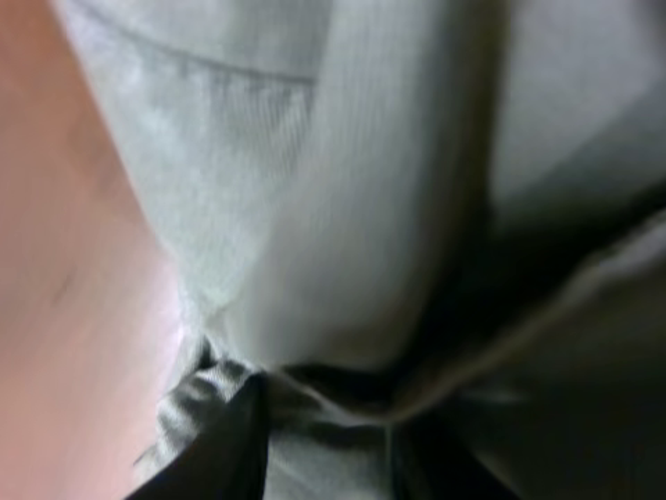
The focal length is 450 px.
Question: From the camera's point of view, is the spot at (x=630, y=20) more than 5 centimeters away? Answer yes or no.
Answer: yes

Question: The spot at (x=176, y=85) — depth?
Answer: 9.2 centimeters

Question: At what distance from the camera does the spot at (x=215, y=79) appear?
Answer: 8.9 centimeters

